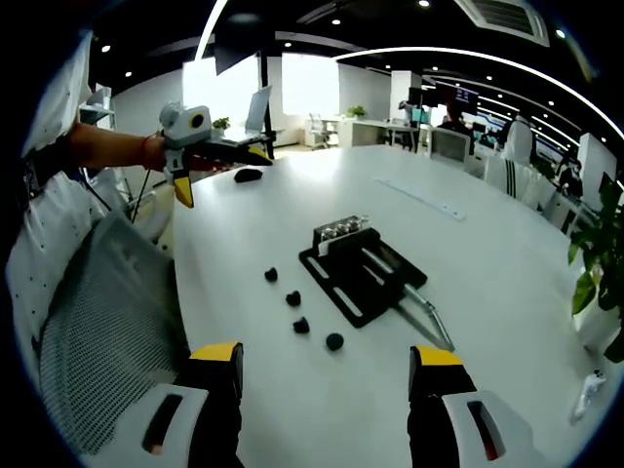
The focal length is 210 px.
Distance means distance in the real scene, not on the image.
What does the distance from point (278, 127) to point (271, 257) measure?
4.950 metres

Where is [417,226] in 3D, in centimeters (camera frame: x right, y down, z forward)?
(20.1, -4.9, 39.7)

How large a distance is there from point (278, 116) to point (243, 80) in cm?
128.3

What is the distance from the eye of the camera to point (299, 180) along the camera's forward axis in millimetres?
594

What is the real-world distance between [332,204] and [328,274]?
226mm

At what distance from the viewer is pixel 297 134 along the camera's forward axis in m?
4.537

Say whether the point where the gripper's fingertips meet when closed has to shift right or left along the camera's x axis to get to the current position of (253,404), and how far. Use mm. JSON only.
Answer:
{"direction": "left", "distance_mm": 70}

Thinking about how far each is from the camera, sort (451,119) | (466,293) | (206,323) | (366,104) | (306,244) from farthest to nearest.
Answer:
(366,104) → (451,119) → (306,244) → (466,293) → (206,323)

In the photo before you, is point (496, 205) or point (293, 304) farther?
point (496, 205)

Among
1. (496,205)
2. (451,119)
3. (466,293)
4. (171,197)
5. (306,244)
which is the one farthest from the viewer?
(171,197)

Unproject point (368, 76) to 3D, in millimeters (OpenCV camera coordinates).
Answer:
(1358, -5014, 4309)

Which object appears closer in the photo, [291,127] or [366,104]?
[291,127]

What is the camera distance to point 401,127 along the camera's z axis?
3237 mm

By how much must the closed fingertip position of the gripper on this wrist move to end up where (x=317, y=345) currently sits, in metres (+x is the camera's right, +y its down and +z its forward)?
(-0.008, 0.043, 0.085)

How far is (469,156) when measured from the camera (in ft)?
4.963

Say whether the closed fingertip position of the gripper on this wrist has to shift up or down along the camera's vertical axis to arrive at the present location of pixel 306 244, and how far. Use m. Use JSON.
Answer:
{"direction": "up", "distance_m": 0.072}

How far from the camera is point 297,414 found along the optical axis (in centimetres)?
14.9

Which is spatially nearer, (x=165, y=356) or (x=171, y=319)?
(x=165, y=356)

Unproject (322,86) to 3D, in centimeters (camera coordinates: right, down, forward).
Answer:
(3.1, -411.6, 401.5)

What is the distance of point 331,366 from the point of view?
0.191 meters

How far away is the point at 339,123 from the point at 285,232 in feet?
14.044

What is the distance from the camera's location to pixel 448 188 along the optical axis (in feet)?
1.945

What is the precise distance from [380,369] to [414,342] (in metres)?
0.053

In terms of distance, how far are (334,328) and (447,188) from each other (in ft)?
2.064

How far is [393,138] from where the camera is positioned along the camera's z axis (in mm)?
3497

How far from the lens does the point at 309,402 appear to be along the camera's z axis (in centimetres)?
16.0

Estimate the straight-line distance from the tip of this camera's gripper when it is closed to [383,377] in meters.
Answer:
0.105
